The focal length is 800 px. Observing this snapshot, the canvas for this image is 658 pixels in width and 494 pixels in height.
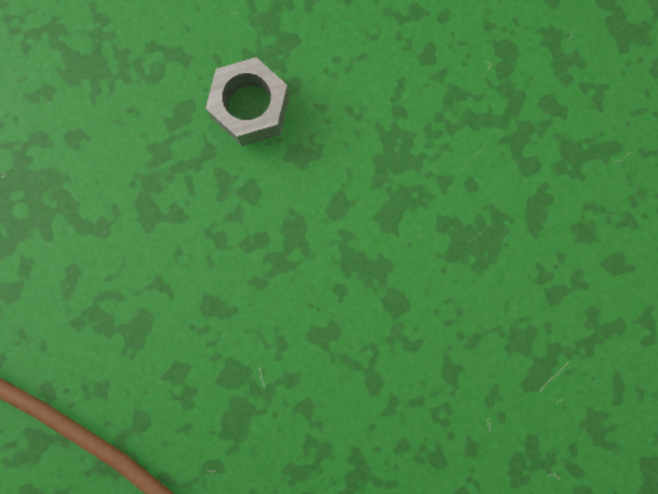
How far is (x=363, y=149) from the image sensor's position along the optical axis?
0.222 m

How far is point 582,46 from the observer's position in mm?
224

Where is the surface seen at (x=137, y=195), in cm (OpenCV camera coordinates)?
(-5.2, -1.4, 22.2)

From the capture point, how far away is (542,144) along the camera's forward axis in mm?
221

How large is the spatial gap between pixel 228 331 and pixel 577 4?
13.5 centimetres

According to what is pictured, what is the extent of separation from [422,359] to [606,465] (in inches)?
2.24

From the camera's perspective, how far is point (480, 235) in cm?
21.8

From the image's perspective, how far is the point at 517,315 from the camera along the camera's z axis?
21.4 centimetres

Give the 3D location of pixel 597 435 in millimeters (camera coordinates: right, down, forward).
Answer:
(72, 51, 209)

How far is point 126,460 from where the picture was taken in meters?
0.208

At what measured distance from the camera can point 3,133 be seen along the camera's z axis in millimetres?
225

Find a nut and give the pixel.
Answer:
(239,80)

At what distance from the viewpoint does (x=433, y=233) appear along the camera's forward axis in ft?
0.716

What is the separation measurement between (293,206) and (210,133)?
1.21 inches
